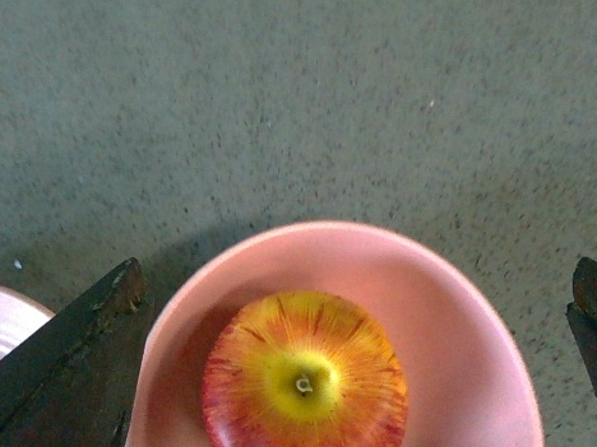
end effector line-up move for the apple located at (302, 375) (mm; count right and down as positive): [-9, 69]
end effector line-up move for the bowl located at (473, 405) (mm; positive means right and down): [51, 96]
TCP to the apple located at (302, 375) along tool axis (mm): 27
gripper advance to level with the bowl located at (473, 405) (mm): 34
